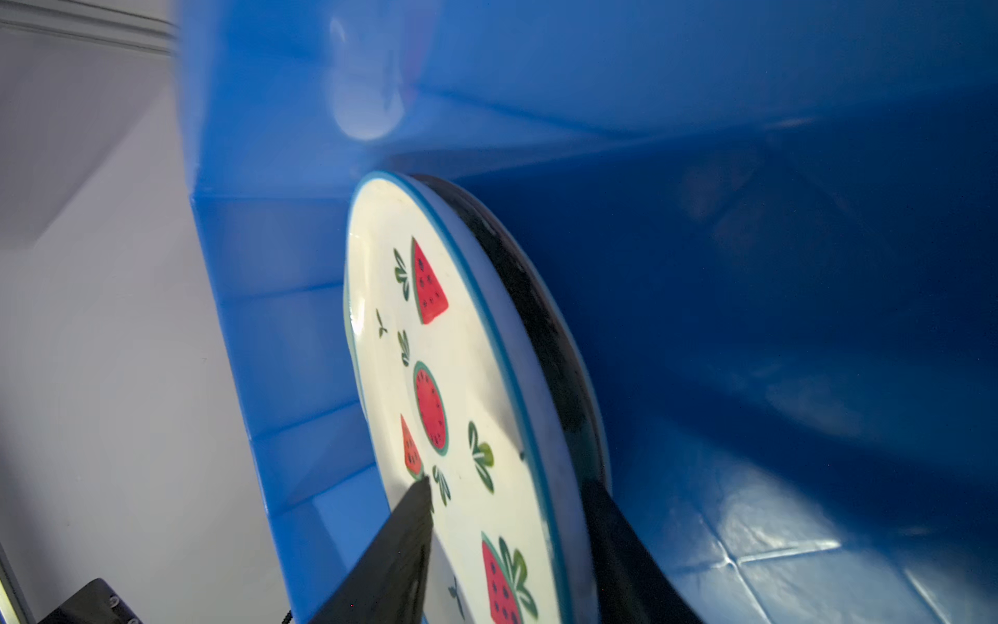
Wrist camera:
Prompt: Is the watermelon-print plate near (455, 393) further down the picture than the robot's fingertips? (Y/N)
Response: N.

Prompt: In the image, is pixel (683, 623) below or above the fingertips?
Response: In the image, pixel (683, 623) is below the fingertips.

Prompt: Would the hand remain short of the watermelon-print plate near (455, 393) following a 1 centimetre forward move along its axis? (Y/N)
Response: Y

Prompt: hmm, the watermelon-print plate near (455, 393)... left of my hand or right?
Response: Pretty sure it's left.

